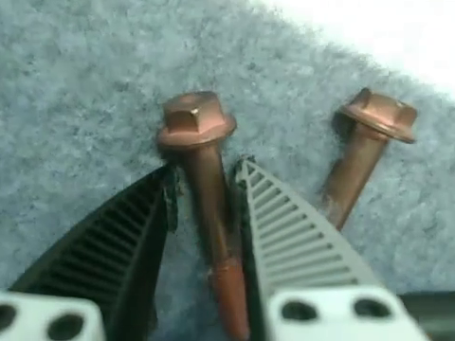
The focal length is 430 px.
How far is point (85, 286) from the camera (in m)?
0.09
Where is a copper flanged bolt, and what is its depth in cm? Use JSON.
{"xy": [384, 118], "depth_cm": 11.1}
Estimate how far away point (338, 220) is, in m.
0.12
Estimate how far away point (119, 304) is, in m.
0.08
